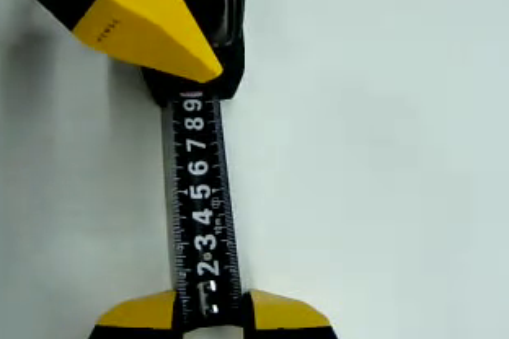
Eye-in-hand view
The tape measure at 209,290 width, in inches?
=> Approximately 0.9 in.
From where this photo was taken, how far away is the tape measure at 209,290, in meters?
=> I'd say 0.110 m.
